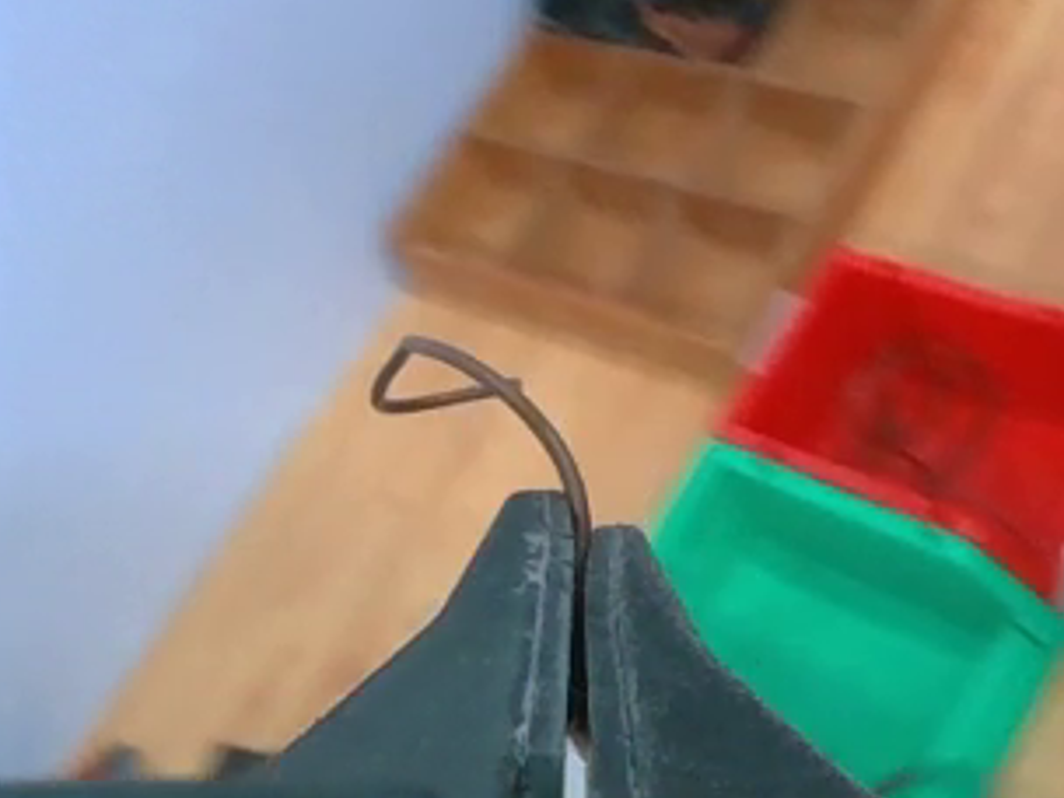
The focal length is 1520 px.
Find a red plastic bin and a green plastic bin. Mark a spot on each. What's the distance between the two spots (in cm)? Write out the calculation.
Red plastic bin: pixel (946, 400), depth ≈ 77.1 cm
Green plastic bin: pixel (862, 614), depth ≈ 73.0 cm
Difference in the image plane ≈ 11.3 cm
Depth difference = 77.1 − 73.0 = 4.1 cm
Distance = √(difference in the image plane² + depth difference²) = √(11.3² + 4.1²) = 12.0 cm
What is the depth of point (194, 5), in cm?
79.8
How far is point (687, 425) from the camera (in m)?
0.831
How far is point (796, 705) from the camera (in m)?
0.717
